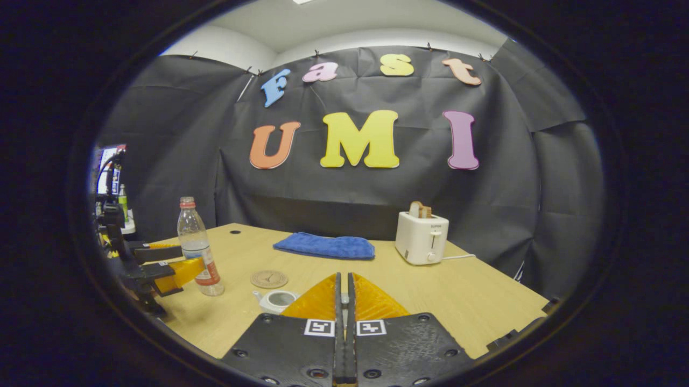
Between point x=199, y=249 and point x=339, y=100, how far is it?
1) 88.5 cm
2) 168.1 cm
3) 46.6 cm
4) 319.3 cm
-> 1)
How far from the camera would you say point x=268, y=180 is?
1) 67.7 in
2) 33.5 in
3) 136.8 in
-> 2)
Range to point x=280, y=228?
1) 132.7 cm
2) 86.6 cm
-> 2)
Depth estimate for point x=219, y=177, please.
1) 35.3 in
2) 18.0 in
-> 1)
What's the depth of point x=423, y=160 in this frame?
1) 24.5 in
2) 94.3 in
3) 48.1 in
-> 1)
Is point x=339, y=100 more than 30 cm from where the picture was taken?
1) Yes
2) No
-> 1)
